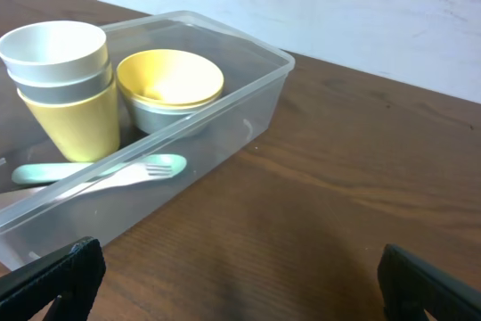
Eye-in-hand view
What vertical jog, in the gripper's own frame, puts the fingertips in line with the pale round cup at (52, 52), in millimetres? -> It's 54 millimetres up in the gripper's frame.
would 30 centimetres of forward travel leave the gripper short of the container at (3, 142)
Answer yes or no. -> No
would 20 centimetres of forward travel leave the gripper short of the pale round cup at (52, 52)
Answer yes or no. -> No
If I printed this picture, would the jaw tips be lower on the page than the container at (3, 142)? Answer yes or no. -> Yes.
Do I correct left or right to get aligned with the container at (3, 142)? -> Going by the photo, left.
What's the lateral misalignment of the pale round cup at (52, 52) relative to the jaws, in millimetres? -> My estimate is 149 millimetres to the left.
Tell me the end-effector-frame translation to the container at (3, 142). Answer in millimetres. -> It's 235 millimetres to the left, 32 millimetres down and 193 millimetres forward in the gripper's frame.
